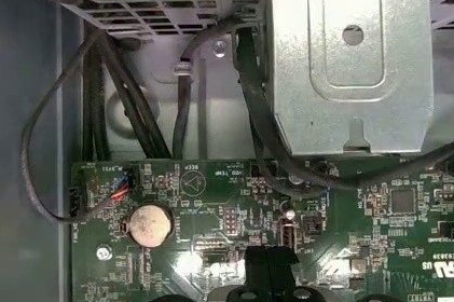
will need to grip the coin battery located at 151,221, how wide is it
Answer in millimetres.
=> Around 21mm.
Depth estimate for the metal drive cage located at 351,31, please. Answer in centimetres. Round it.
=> Around 13cm.
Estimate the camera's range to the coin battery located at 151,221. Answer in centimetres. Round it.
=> Around 20cm.
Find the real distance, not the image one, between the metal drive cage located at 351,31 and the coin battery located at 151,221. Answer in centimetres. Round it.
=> Around 13cm.
